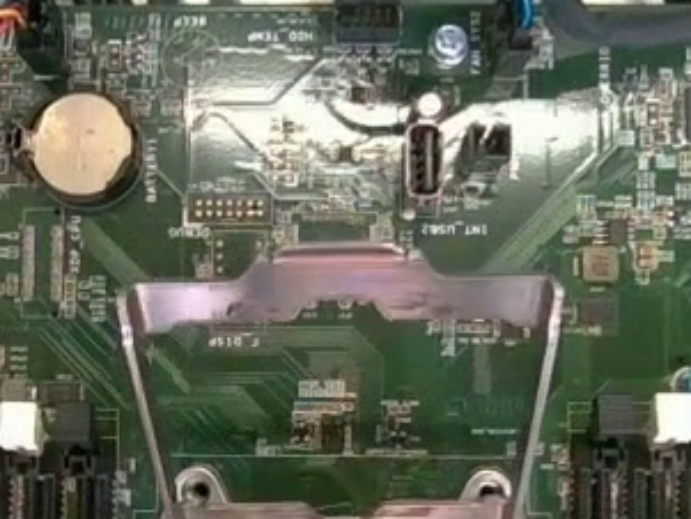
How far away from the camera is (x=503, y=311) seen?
0.177 meters

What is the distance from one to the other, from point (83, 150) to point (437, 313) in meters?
0.074

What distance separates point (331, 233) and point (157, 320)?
0.038 m

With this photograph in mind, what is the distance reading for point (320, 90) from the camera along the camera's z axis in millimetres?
185

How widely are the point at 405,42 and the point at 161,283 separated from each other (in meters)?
0.067

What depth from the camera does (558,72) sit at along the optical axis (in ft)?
0.611

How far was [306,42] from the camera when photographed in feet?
0.612

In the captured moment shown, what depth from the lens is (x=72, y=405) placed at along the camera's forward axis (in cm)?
16.0

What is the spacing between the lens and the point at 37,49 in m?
0.174

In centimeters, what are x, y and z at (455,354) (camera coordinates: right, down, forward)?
(2.1, 1.8, 17.6)

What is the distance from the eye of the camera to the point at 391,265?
0.585 feet

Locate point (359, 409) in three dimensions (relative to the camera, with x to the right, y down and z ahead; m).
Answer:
(0.003, 0.029, 0.173)

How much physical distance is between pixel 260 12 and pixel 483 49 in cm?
4.4

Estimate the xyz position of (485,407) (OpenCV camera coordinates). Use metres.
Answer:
(0.027, 0.028, 0.174)

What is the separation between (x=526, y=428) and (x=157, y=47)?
4.09 inches

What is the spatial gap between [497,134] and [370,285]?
0.037 m

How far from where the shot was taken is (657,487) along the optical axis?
168 mm

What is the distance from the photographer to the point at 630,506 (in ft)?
0.551
